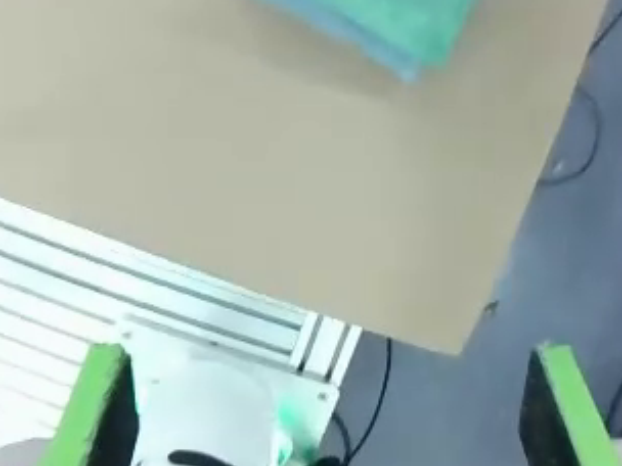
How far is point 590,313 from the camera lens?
5.192ft

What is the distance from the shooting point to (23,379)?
2.507 ft

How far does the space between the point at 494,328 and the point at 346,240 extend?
1079 millimetres

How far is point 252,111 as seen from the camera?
0.562 m

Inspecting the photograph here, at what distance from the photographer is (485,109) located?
0.568 m

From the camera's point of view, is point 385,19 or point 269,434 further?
point 269,434

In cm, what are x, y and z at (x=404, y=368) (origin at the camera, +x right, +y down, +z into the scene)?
(20.1, 30.0, 160.1)

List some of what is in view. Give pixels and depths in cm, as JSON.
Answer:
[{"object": "light blue-grey towel", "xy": [307, 11], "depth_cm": 52.3}]

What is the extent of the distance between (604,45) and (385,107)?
1063 millimetres

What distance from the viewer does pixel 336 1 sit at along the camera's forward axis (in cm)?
49.6

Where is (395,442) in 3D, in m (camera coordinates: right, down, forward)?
(0.191, 0.483, 1.649)

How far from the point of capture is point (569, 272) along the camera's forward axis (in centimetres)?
155.5

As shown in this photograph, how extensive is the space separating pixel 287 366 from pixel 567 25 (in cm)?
43.8

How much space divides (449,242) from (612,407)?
1.291 metres

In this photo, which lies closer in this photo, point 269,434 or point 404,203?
point 404,203

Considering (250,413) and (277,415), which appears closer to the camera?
(250,413)

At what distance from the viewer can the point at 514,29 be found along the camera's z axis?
0.551m

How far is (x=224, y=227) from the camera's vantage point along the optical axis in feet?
1.923
